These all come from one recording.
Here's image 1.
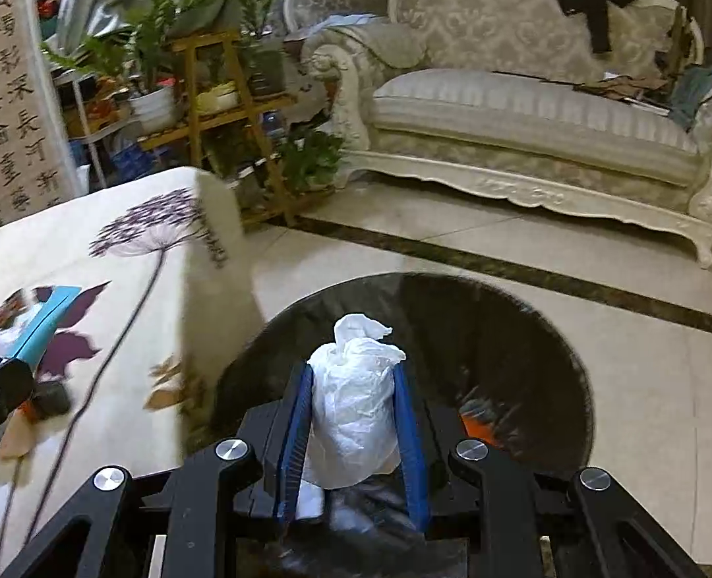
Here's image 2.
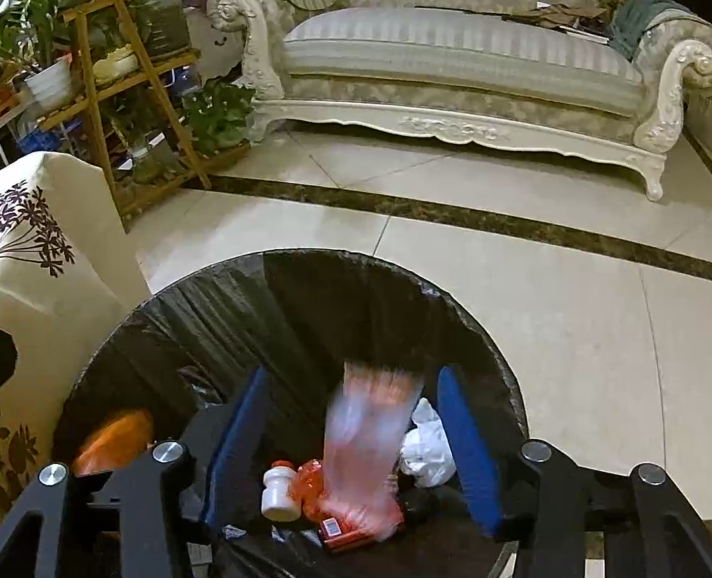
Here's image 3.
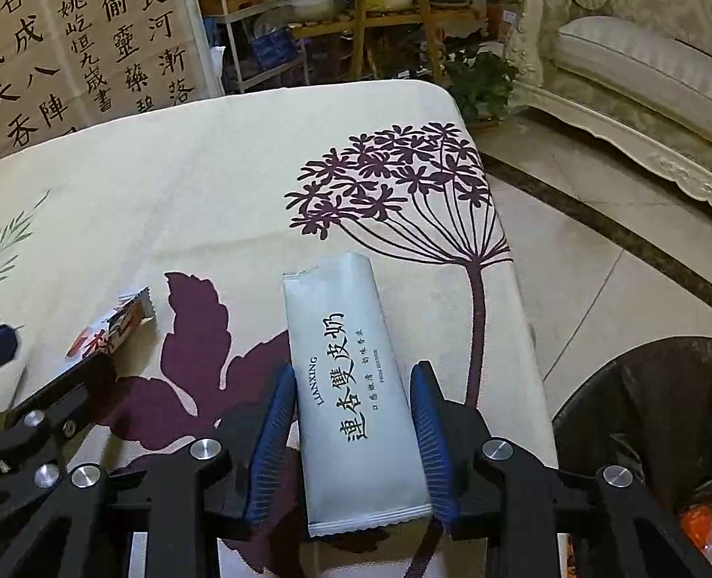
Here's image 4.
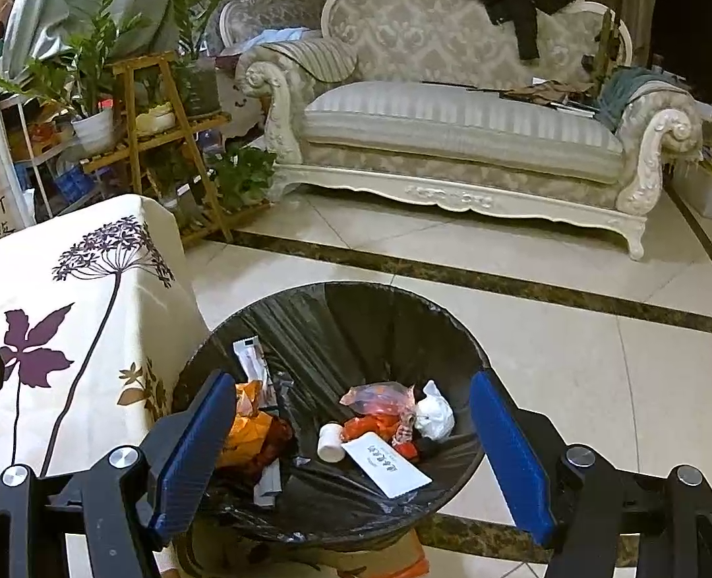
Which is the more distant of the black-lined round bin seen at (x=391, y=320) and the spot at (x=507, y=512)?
spot at (x=507, y=512)
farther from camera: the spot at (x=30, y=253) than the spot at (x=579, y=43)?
no
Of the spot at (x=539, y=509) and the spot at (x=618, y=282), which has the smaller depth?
spot at (x=539, y=509)
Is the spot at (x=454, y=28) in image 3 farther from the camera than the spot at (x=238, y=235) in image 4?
yes
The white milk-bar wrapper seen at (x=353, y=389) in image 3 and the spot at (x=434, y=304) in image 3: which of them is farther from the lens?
spot at (x=434, y=304) in image 3
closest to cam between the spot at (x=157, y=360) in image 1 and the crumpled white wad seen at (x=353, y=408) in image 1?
crumpled white wad seen at (x=353, y=408) in image 1
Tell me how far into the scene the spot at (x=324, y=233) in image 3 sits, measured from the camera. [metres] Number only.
0.189
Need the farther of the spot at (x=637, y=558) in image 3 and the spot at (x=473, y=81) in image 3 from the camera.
spot at (x=473, y=81) in image 3
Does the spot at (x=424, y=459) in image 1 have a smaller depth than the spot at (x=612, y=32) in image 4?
yes
